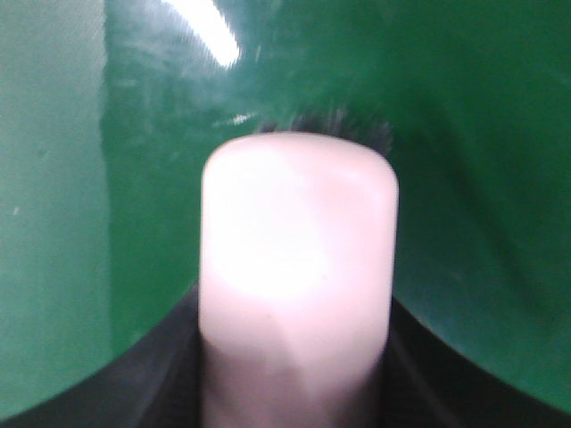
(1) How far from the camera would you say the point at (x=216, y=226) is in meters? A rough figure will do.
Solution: 0.09
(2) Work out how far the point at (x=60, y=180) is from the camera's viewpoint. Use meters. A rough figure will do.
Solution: 0.17
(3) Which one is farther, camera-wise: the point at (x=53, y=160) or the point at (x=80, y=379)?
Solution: point at (x=80, y=379)
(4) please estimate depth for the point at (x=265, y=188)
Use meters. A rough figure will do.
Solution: 0.09
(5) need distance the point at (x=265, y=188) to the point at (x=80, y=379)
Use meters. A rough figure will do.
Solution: 0.18
